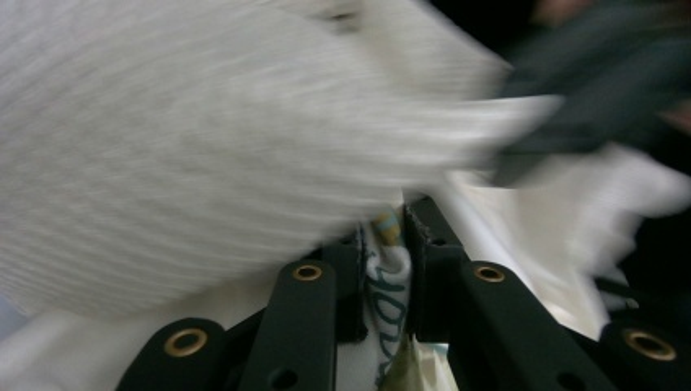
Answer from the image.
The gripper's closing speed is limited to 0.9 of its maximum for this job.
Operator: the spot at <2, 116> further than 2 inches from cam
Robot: yes
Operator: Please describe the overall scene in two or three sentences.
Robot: A black gripper with brass-coloured round fittings extends up from the bottom of the view, with a piece of fabric bearing dark lettering between its jaws. A large expanse of pale ribbed fabric covers much of the left side, and more pale fabric lies to the right. A blurred dark grey object and a dark background appear in the upper right.
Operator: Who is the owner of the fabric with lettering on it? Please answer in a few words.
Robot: The photo cannot show that.
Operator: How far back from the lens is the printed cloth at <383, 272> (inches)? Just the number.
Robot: 3.2
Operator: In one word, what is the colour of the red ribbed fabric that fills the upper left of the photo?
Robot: White
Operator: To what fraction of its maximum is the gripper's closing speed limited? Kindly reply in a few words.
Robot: 0.9 of its maximum
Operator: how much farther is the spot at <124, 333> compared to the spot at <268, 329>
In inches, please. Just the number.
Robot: 1.5
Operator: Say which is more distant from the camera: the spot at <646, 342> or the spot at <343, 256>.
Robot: spot at <343, 256>
